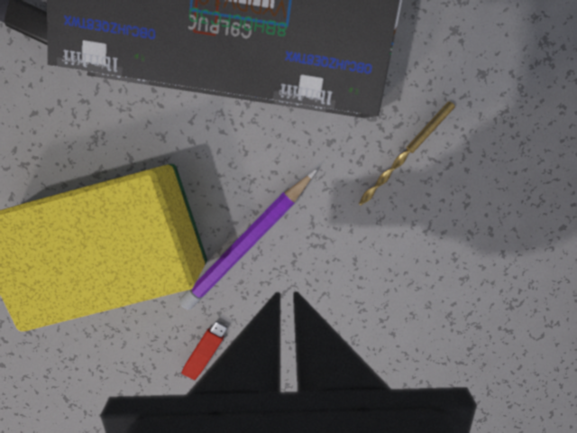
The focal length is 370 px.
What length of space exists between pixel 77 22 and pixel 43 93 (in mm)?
57

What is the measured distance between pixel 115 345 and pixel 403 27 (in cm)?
23.8

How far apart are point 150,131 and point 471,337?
22.1 centimetres

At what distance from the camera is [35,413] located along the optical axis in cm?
23.2

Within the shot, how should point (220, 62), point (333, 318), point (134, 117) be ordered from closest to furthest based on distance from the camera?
point (220, 62), point (134, 117), point (333, 318)

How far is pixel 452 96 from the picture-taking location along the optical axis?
0.627ft

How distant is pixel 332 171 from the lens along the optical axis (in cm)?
19.9

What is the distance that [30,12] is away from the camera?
170 millimetres

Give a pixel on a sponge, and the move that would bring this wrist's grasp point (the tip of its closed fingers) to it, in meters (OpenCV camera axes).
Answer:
(98, 248), offset (-0.087, -0.017, 0.027)

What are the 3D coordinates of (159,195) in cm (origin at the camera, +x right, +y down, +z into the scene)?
(-5.8, -0.9, 16.5)

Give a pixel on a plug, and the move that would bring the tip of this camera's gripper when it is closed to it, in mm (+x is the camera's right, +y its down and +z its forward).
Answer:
(204, 351), offset (-49, 48, 75)

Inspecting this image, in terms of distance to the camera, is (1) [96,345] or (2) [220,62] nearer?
(2) [220,62]

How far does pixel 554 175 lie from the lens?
0.202m

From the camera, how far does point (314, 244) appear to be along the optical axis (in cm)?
20.9

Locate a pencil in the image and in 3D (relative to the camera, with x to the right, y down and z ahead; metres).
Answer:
(243, 244), at (-0.024, 0.015, 0.199)

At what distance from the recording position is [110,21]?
0.492 feet

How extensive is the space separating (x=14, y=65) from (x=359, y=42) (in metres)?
0.169

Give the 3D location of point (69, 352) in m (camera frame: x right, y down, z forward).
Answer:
(-0.132, 0.082, 0.222)

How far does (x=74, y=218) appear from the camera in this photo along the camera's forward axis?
0.166m
